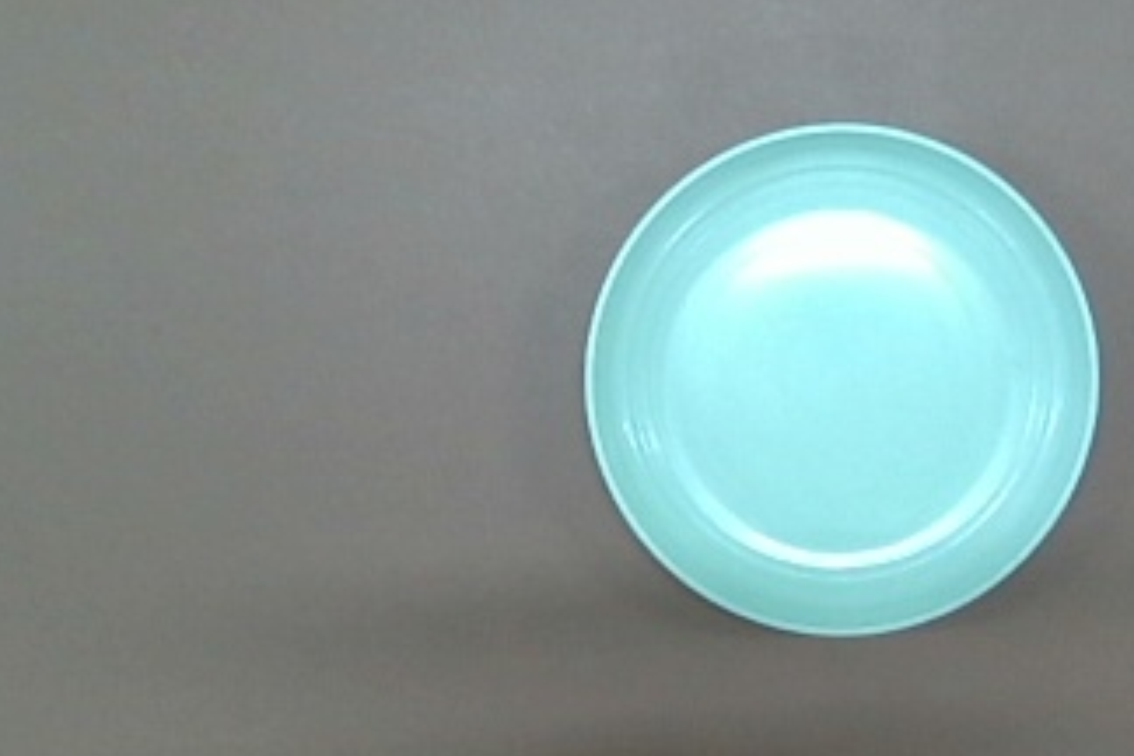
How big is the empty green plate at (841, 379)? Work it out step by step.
Physical span ~ 19.8 cm
Opposite edges: (584, 404), (1097, 357)
Apparent span = sqrt((1097 - 584)**2 + (404 - 357)**2) = 515 px
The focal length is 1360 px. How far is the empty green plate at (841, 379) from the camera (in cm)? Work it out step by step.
Distance = focal length * physical span / apparent span = 1360 * 19.8 / 515 = 52.3 cm
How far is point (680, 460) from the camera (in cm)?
54.1
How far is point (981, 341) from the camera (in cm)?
54.1
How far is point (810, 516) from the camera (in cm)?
54.6
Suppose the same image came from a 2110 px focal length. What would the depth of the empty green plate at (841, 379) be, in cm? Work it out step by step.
Distance = focal length * physical span / apparent span = 2110 * 19.8 / 515 = 81.1 cm
